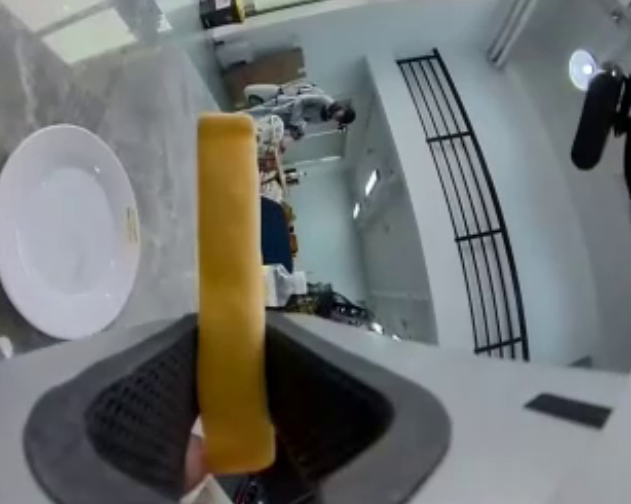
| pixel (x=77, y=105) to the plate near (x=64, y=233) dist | 0.11 m. |
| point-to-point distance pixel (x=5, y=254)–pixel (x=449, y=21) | 5.79 m. |
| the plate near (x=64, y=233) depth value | 0.16 m. |
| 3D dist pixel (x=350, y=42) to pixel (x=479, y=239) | 3.46 m. |
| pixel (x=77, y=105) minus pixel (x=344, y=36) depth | -3.82 m. |
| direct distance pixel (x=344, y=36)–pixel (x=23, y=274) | 5.06 m. |
